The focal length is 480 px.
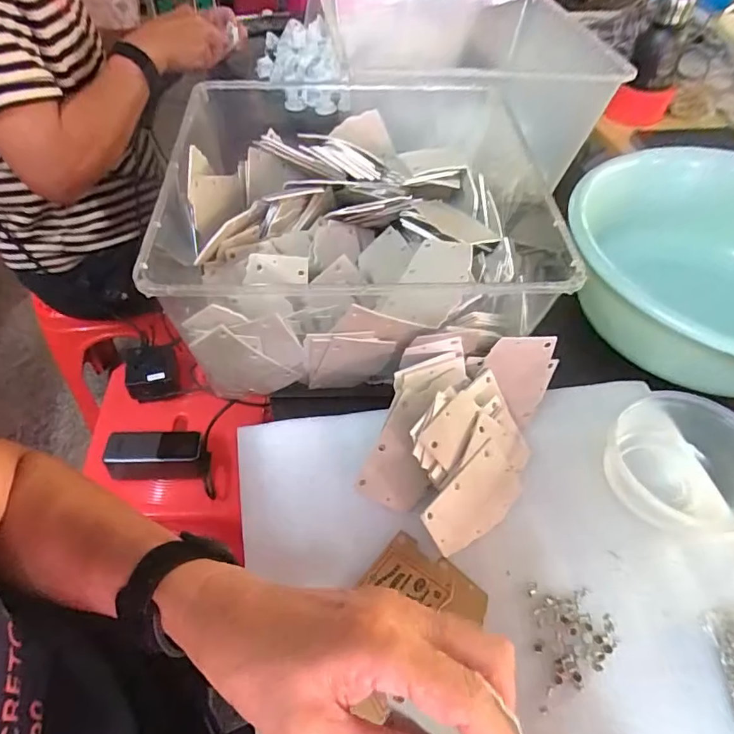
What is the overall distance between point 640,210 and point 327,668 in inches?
22.71

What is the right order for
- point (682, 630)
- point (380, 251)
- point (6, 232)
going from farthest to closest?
point (6, 232), point (380, 251), point (682, 630)

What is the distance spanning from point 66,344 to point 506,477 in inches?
38.30

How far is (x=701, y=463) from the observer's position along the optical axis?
387mm

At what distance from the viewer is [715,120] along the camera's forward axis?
935 mm

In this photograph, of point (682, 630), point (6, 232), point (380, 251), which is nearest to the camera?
point (682, 630)

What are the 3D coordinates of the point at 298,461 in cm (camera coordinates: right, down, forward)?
(-5.8, 8.1, 38.5)

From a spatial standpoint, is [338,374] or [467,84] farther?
[467,84]

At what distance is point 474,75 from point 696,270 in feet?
1.025

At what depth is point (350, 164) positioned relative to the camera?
48.1 cm

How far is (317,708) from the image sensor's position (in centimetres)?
16.5

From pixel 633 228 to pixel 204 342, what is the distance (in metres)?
0.482

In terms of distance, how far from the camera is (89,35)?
77.6 centimetres

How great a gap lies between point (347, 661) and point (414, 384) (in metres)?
0.228

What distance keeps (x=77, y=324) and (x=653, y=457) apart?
991 mm

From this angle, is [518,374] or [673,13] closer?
[518,374]

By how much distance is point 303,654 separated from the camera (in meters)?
0.169

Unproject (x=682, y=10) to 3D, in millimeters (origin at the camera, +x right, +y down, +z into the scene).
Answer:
(462, -515, 833)

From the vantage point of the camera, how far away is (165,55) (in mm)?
728

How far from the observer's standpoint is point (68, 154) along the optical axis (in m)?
0.620

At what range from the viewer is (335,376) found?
419 millimetres

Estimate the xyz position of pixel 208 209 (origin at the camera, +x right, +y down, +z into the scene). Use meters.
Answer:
(-0.154, -0.146, 0.475)
